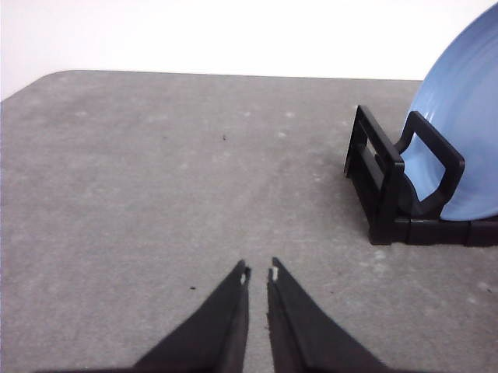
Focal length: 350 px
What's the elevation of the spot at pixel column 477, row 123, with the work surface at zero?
0.077 metres

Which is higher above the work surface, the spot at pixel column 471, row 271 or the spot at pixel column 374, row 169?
the spot at pixel column 374, row 169

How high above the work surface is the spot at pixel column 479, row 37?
0.143 metres

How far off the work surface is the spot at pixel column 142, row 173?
0.000 metres

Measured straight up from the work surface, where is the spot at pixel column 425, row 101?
0.075 metres

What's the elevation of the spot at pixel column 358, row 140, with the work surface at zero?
0.046 metres

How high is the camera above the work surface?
0.206 metres

